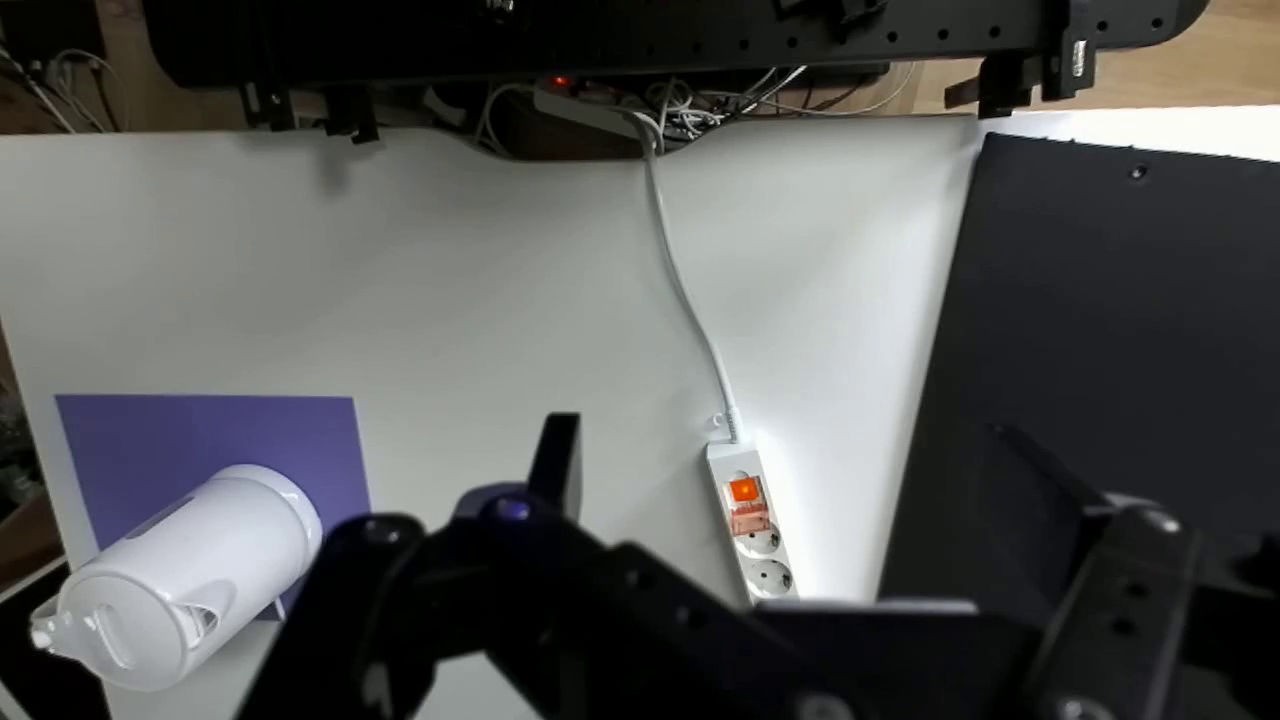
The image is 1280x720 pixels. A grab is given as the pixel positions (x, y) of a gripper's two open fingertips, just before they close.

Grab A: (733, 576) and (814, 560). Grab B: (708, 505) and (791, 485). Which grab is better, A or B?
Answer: B

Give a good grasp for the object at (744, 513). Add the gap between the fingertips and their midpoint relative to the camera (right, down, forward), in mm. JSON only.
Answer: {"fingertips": [[715, 504], [785, 489]], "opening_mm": 65, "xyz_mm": [97, 121, 662]}

